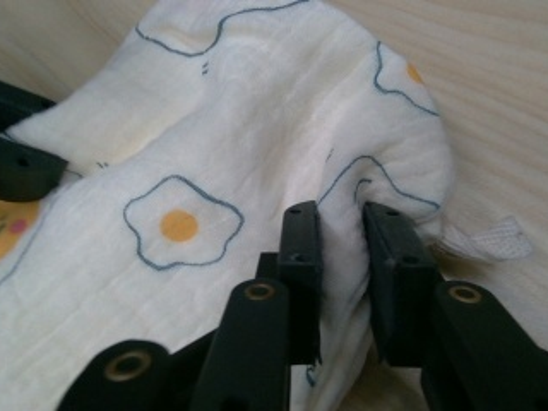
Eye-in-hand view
the spot at column 119, row 336 distance from viewpoint = 9.3 centimetres
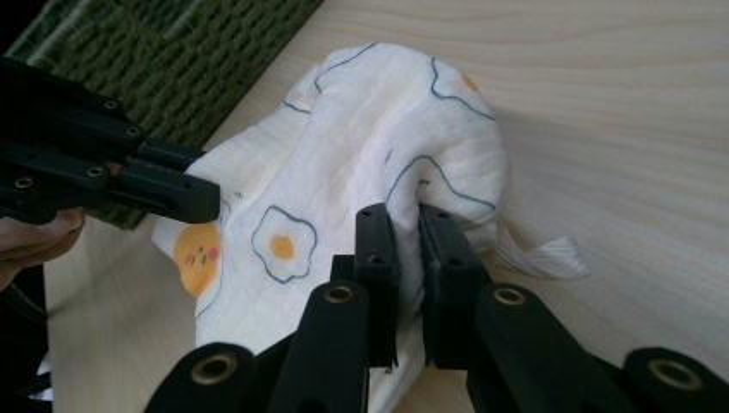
the short white tape at pixel column 540, row 255 distance from viewpoint = 12.6 centimetres
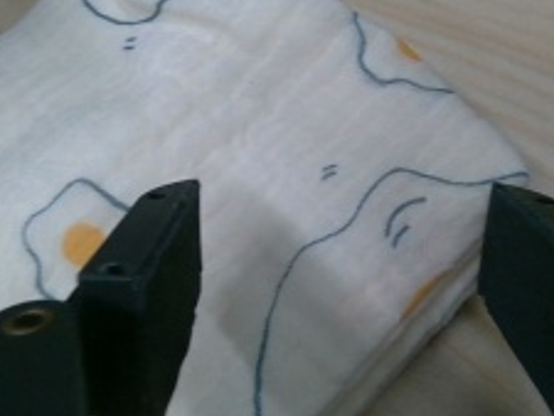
the spot at column 215, row 109 distance from viewpoint = 12.5 centimetres
